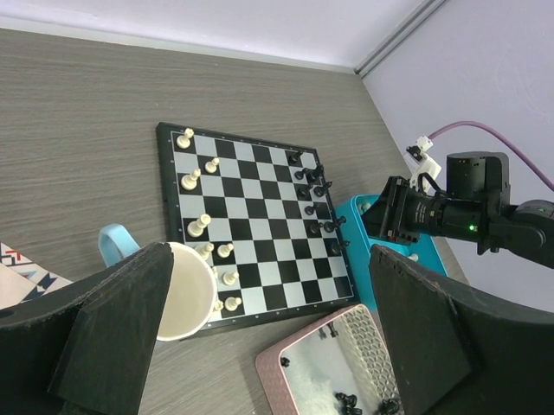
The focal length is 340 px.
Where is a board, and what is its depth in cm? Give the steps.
Pixel: (293, 277)
Edge pixels: (226, 134), (277, 319)
Apparent span = sqrt((277 - 226)**2 + (319 - 134)**2) = 192 px
Actual span ~ 27.6 cm
Distance from the camera = focal length * actual span / apparent span = 340 * 27.6 / 192 = 48.9 cm
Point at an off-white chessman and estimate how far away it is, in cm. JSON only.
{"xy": [183, 140], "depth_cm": 45.5}
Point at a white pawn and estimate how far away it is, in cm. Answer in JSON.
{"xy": [189, 181], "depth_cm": 43.0}
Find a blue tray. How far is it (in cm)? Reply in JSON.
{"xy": [352, 231], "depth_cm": 55.0}
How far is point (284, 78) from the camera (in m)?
0.687
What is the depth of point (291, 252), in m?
0.489
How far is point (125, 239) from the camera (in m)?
0.287
